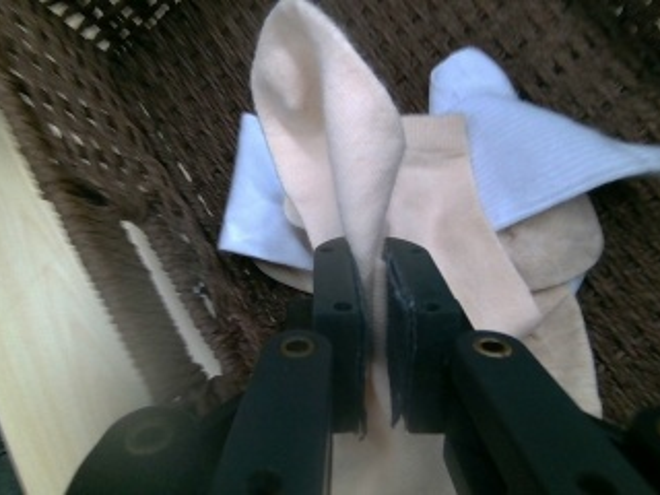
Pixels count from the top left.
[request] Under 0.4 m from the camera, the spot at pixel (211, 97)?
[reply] Yes
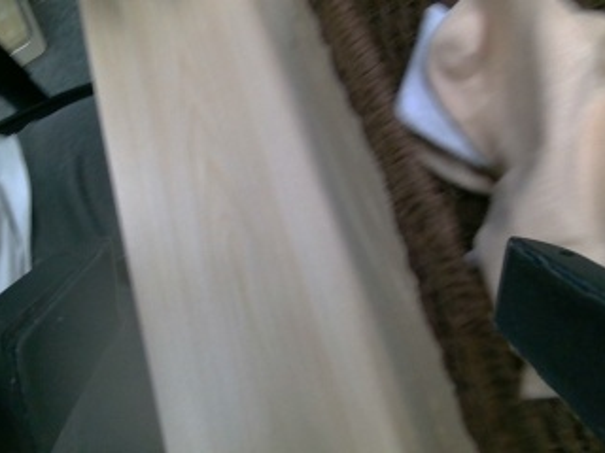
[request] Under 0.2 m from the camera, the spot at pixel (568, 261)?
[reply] Yes
